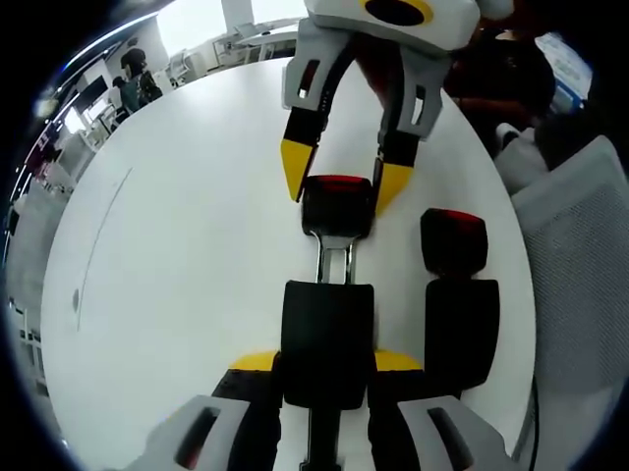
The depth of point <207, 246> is 0.158 m.
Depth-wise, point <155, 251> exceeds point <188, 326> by 0.028 m.
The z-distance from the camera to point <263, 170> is 0.187 m.
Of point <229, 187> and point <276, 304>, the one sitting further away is point <229, 187>.
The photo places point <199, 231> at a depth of 0.164 m.
